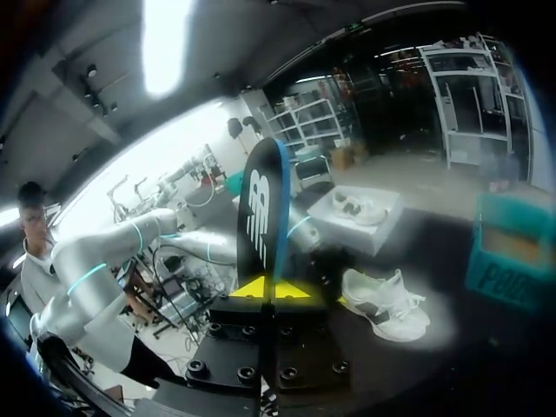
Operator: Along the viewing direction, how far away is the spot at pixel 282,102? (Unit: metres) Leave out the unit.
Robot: 4.70
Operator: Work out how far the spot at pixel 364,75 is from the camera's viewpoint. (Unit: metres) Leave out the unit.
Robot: 2.76
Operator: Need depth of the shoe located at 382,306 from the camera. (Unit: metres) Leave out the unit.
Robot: 0.33
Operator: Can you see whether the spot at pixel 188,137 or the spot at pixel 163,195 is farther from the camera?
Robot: spot at pixel 188,137
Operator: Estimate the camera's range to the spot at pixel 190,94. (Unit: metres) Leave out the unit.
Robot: 3.64
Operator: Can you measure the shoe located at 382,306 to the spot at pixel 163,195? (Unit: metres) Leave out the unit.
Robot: 1.48
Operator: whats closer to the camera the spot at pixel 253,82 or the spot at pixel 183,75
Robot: spot at pixel 183,75
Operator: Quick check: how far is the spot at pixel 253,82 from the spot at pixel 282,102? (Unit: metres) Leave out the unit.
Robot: 1.07
